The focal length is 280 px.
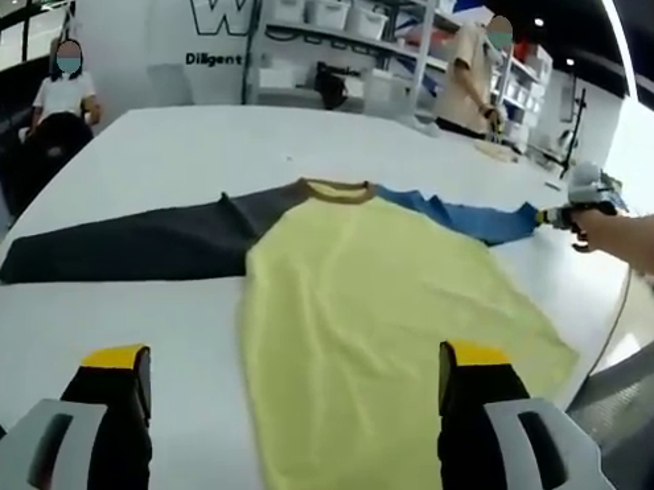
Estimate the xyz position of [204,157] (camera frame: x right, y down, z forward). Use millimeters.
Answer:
(-228, -161, 470)

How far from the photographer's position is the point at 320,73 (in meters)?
2.104

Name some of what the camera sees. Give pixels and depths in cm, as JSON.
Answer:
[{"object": "table", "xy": [201, 131], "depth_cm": 60.9}, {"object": "blue sleeve", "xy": [457, 218], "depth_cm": 45.9}, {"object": "shirt", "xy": [377, 315], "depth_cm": 25.4}]

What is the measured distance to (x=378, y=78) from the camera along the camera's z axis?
6.918 feet

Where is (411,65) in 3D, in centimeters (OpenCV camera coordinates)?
(103.7, -203.4, 265.8)

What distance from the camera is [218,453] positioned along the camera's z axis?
0.130m

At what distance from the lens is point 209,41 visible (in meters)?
1.833

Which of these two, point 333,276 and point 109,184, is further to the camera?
point 109,184

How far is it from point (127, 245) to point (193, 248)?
78 millimetres

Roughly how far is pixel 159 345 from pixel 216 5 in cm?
272.5

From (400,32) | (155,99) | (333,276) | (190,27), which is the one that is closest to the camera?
(333,276)

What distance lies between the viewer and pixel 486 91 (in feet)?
4.185

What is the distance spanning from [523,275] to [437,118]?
4.668 ft

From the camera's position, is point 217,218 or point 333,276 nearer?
point 333,276

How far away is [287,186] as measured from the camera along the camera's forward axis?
0.420 metres

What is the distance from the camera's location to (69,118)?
3.365 feet

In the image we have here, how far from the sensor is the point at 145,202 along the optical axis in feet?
1.049

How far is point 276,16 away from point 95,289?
217.9 centimetres
